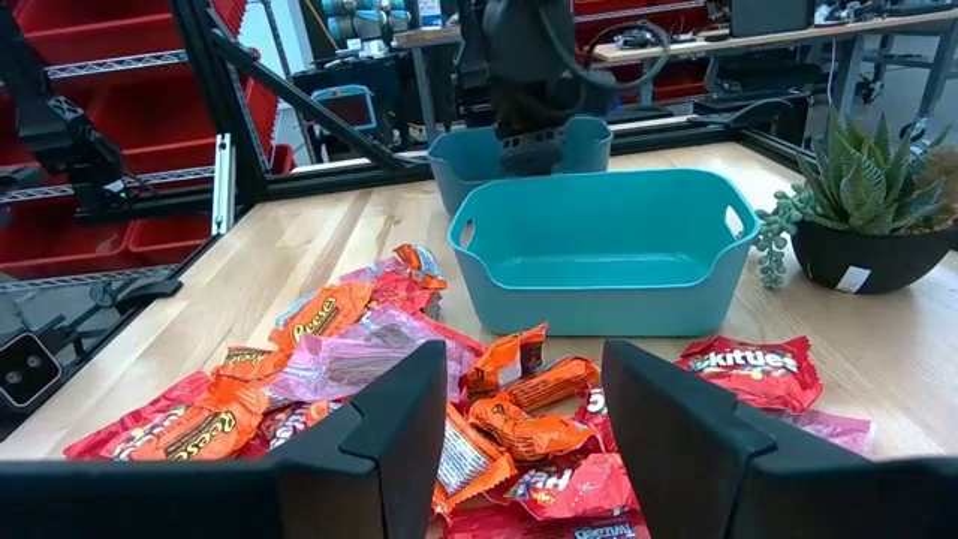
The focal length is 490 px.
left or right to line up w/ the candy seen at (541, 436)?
right
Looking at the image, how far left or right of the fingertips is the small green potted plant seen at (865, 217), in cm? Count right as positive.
23.8
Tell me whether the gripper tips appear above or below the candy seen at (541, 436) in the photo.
above
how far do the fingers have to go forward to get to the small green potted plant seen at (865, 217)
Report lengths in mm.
210
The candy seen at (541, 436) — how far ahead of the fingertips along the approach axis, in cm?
10.4
